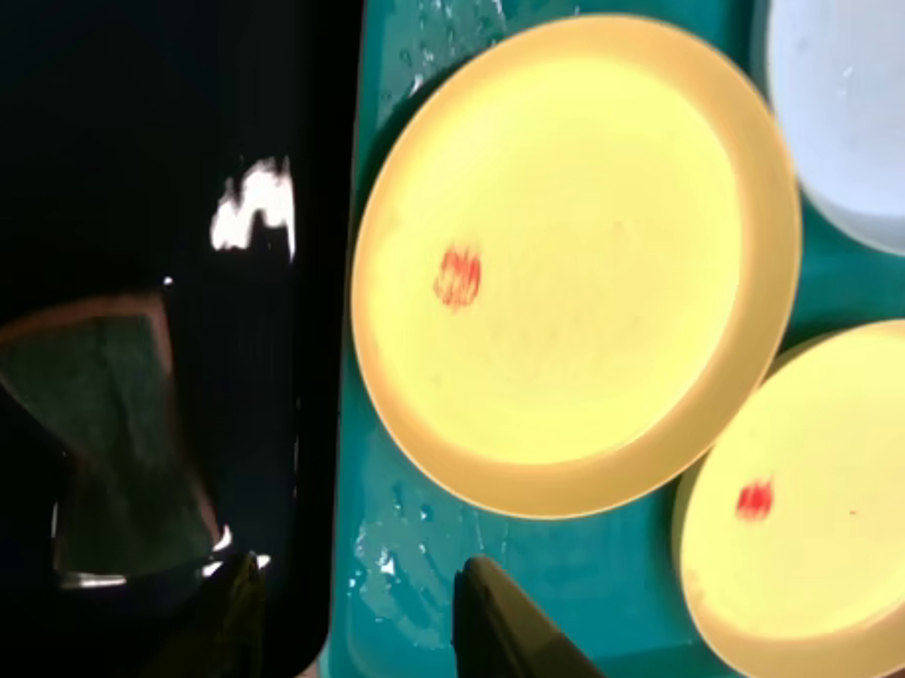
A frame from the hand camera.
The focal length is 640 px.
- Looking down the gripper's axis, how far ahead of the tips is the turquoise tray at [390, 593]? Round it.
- 13 cm
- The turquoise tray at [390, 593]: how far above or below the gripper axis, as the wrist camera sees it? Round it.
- down by 14 cm
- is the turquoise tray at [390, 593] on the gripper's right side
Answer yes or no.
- yes
